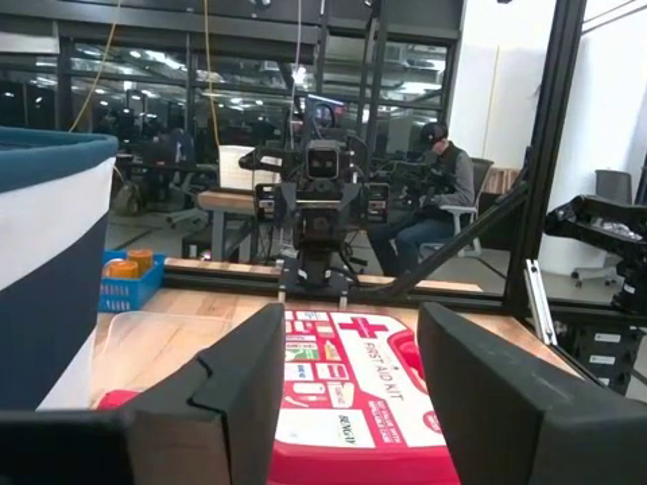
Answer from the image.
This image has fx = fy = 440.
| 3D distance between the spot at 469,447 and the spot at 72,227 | 166 millimeters |
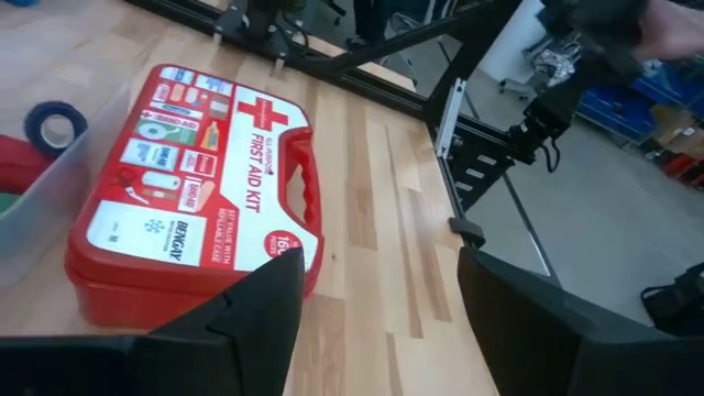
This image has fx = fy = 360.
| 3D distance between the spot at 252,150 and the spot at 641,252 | 3489 millimeters |
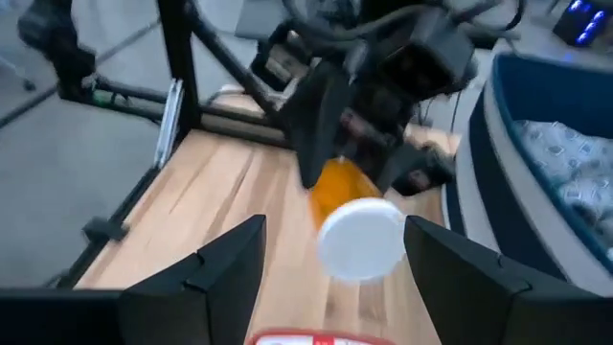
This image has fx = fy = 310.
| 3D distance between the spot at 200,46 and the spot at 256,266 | 542 millimeters |
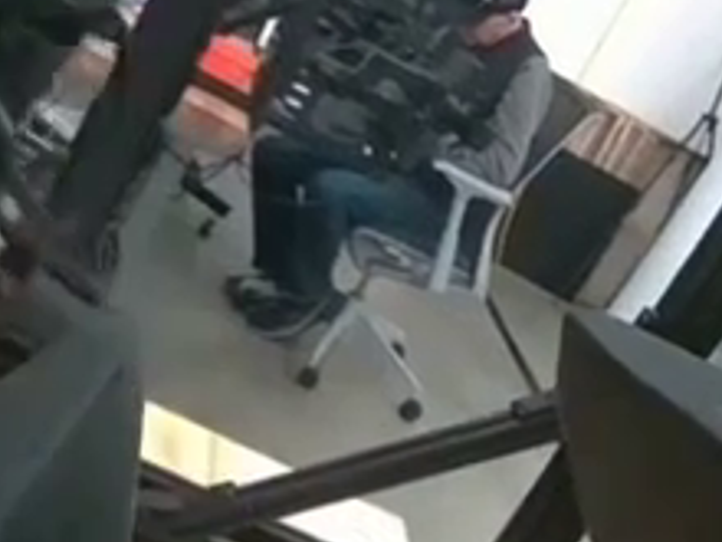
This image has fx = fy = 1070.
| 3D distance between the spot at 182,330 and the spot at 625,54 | 2426 millimeters |
